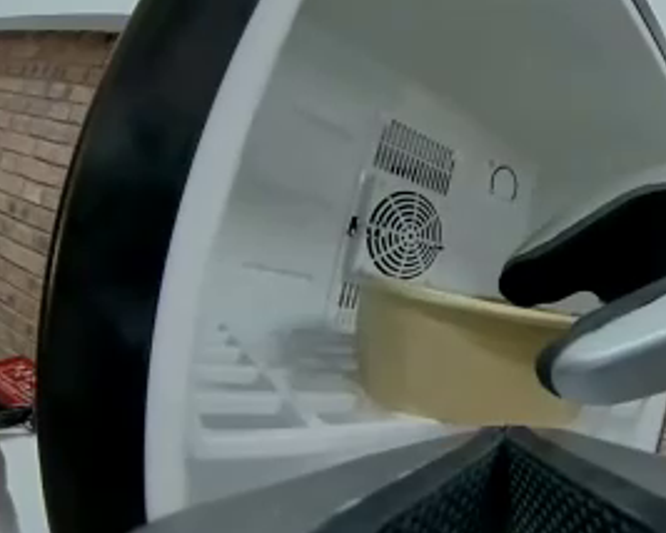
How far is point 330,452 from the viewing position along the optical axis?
111 mm

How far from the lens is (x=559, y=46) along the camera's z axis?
19.4 cm

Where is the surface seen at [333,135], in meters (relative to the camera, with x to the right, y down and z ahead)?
(-0.004, -0.105, 0.304)

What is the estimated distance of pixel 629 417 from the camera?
0.27m

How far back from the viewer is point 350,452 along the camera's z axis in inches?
4.47

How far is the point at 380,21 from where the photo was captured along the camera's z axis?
0.24 meters

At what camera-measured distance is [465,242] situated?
374 millimetres

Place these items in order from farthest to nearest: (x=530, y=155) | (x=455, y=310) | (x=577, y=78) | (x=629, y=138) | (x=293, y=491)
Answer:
1. (x=530, y=155)
2. (x=629, y=138)
3. (x=577, y=78)
4. (x=455, y=310)
5. (x=293, y=491)

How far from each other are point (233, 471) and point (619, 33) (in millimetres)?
282

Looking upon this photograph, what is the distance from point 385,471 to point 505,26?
256mm

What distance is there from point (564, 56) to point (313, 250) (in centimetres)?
24.2

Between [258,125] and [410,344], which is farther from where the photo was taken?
[258,125]

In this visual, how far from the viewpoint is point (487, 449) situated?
0.312 ft

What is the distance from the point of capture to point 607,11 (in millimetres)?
146

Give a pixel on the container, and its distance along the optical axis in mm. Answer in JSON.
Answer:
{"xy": [442, 352], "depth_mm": 134}

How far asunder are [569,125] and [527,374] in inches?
11.07

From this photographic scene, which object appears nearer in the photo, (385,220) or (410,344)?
(410,344)

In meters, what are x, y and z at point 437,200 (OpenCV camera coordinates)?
(0.099, -0.065, 0.355)
